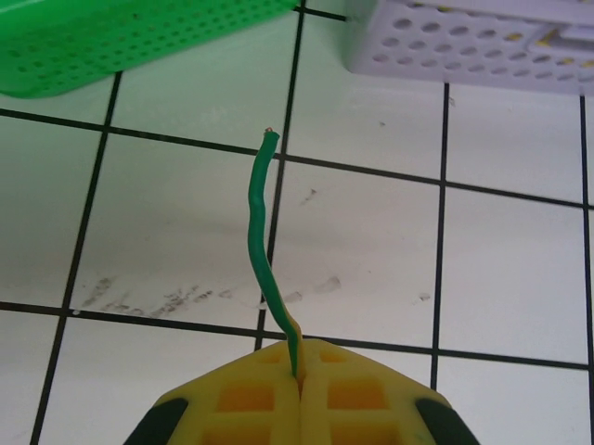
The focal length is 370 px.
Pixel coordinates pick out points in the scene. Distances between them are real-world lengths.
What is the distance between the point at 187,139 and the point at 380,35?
11.7 centimetres

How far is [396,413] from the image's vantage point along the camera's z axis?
0.06 meters

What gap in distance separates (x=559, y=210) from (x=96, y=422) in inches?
11.50

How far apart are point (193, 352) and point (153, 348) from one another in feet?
0.07

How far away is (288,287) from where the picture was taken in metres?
0.20

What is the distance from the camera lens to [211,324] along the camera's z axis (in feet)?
0.64

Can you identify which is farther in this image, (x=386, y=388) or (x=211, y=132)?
(x=211, y=132)

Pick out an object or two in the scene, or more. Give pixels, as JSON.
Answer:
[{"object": "green cable", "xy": [260, 240]}]

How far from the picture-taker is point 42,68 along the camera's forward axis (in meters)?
0.17

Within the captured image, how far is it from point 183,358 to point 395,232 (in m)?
0.14

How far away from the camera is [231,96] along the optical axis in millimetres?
216

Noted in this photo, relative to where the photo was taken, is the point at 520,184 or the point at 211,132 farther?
the point at 520,184

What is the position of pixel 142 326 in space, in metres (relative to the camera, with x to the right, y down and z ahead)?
(-0.079, 0.053, 0.189)

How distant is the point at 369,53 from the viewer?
0.20 meters

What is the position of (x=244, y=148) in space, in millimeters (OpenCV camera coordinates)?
(-29, -44, 212)

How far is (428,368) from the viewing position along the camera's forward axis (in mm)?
205

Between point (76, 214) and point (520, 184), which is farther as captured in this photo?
point (520, 184)

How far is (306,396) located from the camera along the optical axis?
0.07 meters
